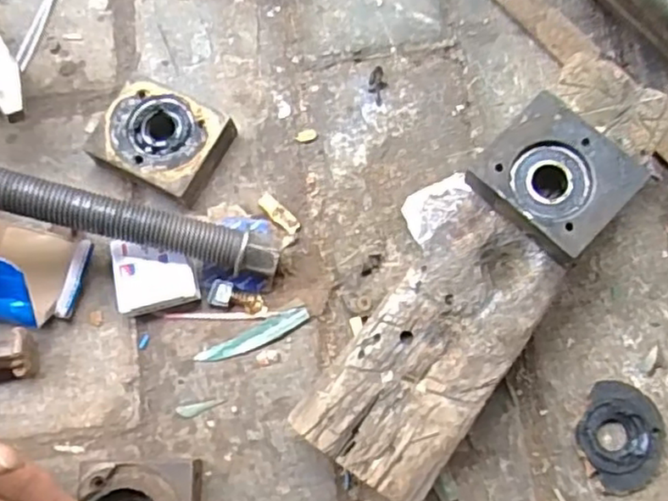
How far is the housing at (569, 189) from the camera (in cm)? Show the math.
Edge pixels: (502, 131), (611, 222)
Real size ≈ 8.2 cm
Size in pixels = √((611 − 502)² + (222 − 131)²) = 142 px
Focal length ≈ 660 px
Depth = focal length × real size ÷ size in pixels = 660 × 8.2 ÷ 142 = 38.1 cm
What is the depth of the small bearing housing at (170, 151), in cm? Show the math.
Edge pixels: (100, 115), (213, 173)
Real size ≈ 9.0 cm
Size in pixels = √((213 − 100)² + (173 − 115)²) = 127 px
Depth = focal length × real size ÷ size in pixels = 660 × 9.0 ÷ 127 = 46.8 cm
